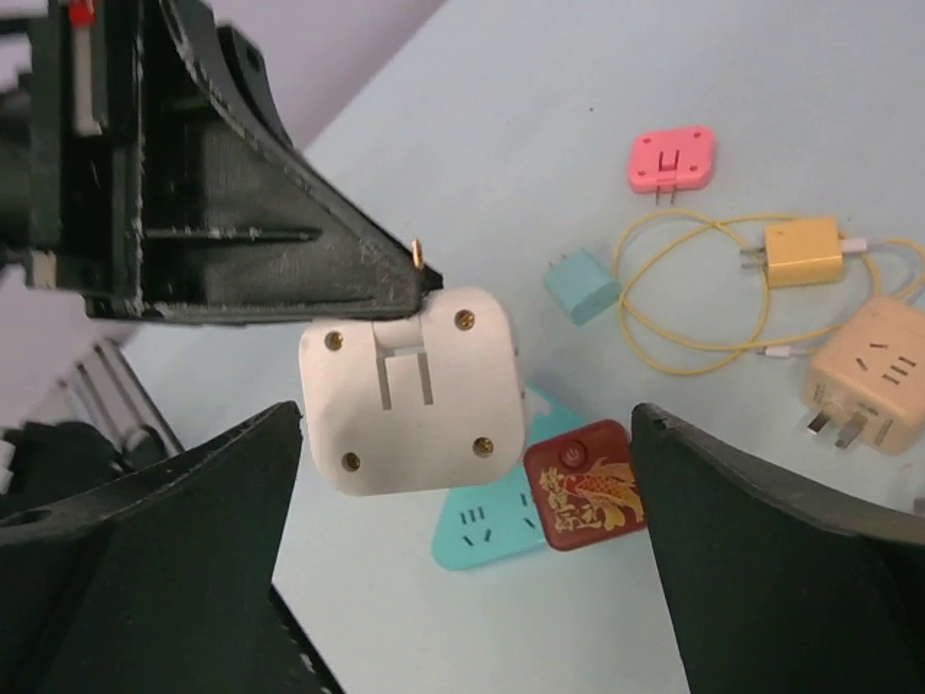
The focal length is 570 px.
If the beige cube adapter at (872, 369) were picked up and set down at the white plug at (409, 388), it would have traveled across the image to the left.
The direction the yellow charger at (802, 249) must move sideways to be horizontally centred in the image is left.
Toward the yellow charger at (802, 249), the beige cube adapter at (872, 369) must move in the image in this vertical direction: up.
The pink plug at (672, 156) is out of line with the gripper, and to fix that it must be moved in the image to the left.
To reach the beige cube adapter at (872, 369), the red cube adapter at (586, 485) would have to move horizontally in the image, toward the right.
The small teal charger at (581, 285) is, relative to the gripper in this image, on the right.
